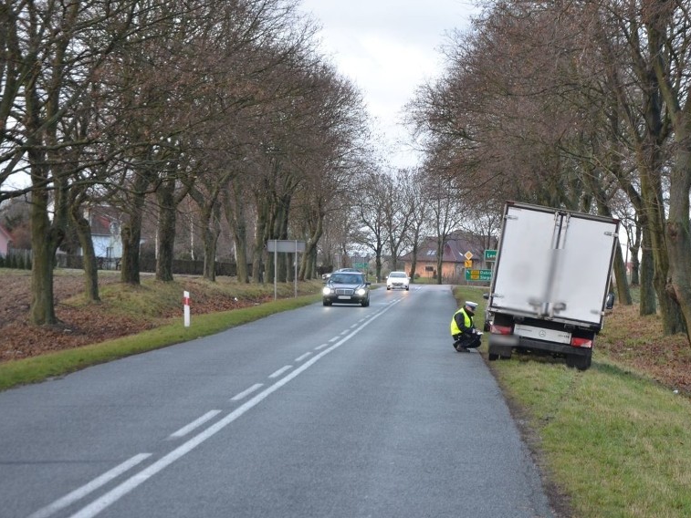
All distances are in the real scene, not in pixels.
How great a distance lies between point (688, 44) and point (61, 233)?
17.0 meters

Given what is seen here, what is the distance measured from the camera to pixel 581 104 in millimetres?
23963

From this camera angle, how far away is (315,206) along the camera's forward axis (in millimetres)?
61934

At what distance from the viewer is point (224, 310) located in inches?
1480

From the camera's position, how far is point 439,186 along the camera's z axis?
128 feet

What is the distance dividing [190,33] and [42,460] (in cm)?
1588

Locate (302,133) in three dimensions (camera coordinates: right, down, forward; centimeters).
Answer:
(-176, -516, 3675)

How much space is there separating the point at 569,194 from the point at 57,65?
28.7 metres

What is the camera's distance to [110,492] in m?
6.95

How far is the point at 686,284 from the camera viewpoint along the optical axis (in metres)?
20.8

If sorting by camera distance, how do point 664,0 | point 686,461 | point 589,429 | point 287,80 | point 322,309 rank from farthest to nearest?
point 322,309 > point 287,80 > point 664,0 > point 589,429 > point 686,461

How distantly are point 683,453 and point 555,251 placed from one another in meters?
8.17

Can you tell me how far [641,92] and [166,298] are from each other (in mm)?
20038

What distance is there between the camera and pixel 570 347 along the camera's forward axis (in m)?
17.6

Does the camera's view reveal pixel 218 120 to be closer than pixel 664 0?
No

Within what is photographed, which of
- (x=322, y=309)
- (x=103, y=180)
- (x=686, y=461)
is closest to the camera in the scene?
(x=686, y=461)

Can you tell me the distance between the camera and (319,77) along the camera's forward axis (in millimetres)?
40686

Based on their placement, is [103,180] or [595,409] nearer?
[595,409]

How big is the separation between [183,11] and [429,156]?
70.1 ft

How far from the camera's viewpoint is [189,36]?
78.3ft

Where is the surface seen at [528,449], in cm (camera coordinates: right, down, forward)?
(192, 200, 939)

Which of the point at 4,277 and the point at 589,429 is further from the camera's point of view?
the point at 4,277

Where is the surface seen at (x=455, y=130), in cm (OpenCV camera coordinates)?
(429, -503, 3507)
